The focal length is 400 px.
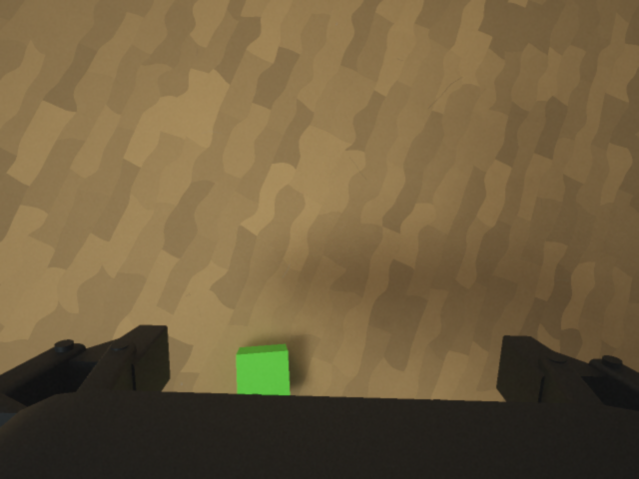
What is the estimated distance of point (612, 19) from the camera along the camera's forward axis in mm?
317

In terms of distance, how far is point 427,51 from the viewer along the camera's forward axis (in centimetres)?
29.3

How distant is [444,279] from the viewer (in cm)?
27.4

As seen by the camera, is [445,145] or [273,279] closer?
[273,279]

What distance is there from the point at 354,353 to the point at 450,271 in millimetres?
85

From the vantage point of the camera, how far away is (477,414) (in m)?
0.07

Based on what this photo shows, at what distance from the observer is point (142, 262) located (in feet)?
0.82

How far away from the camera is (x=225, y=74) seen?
27.1cm

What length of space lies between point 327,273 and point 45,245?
17.3 cm

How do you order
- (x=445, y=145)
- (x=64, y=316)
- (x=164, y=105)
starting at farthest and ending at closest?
(x=445, y=145) > (x=164, y=105) > (x=64, y=316)

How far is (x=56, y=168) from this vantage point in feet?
0.82

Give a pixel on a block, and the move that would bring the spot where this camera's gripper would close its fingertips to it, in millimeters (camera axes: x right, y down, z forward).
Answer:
(263, 370), offset (-36, 34, 92)

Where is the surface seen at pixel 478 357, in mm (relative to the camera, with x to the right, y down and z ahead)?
(107, 79, 270)

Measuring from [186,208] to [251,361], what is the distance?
0.345 feet

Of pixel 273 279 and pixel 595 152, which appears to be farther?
pixel 595 152

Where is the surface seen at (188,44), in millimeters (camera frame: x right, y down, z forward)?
(-88, -131, 270)

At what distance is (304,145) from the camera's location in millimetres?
272
